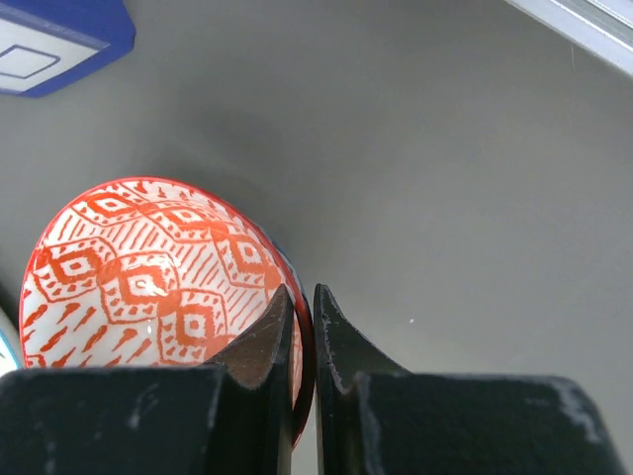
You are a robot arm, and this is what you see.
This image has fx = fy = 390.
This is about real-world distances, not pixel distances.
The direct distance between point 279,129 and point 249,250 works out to 64 mm.
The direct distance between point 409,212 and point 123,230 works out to 128 mm.
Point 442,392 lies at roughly 33 mm from the camera.
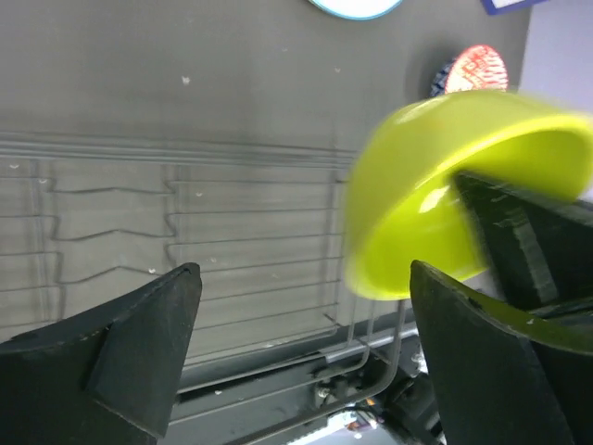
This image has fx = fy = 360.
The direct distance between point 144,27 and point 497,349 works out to 346 mm.
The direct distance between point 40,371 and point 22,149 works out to 298 mm.
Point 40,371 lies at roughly 61 mm from the camera.
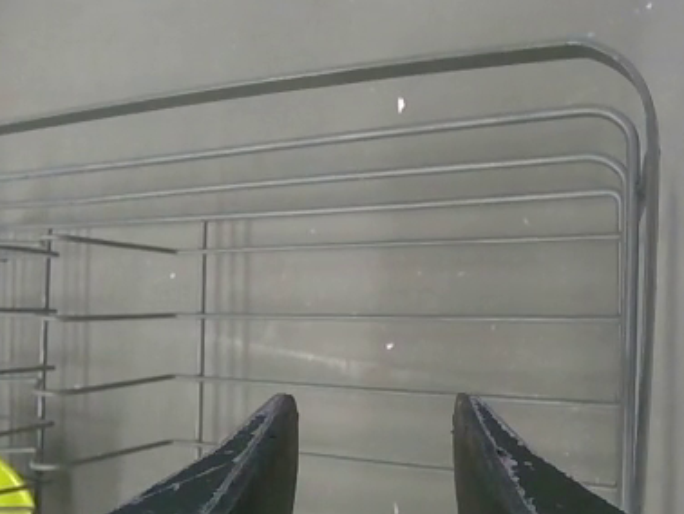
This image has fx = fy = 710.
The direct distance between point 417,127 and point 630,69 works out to 89 mm.
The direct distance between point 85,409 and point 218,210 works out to 139 mm.
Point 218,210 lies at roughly 364 mm from the camera.
